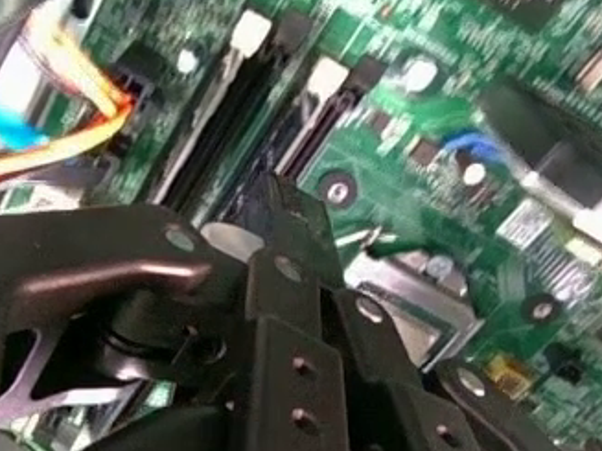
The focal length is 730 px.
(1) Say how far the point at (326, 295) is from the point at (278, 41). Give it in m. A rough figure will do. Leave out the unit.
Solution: 0.07
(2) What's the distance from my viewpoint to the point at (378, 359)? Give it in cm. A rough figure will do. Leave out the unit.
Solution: 12
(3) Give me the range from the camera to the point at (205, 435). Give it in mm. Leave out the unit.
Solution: 84
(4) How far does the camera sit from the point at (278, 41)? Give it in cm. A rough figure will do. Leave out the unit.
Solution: 17
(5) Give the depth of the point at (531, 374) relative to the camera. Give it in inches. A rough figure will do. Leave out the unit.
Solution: 9
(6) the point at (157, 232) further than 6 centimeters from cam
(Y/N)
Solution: Y.
